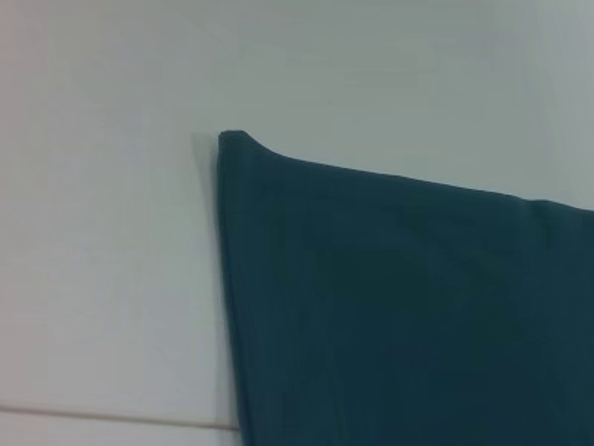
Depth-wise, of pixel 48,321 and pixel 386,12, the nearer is pixel 48,321.
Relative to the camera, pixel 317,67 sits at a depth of 50.4cm.
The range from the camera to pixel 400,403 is 35.4cm.
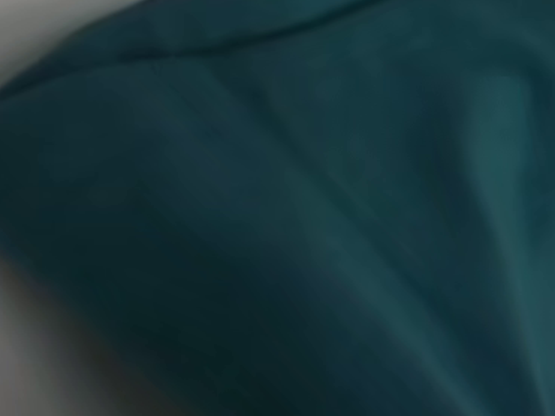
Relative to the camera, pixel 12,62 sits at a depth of 18.8cm.
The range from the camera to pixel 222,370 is 19.3cm.
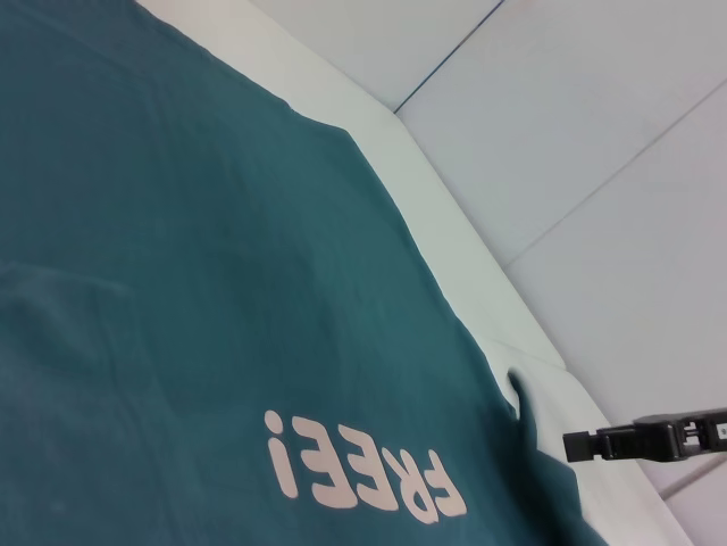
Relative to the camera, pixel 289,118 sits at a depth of 73.9cm.
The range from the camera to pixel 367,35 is 109.1cm.
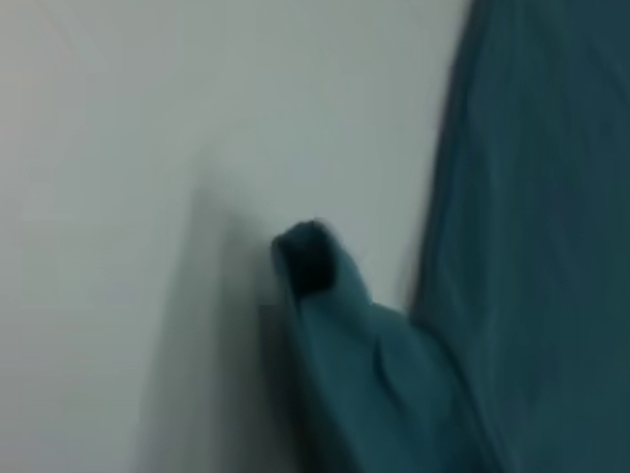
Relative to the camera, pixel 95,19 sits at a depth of 22.9cm.
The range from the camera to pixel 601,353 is 41.1cm.
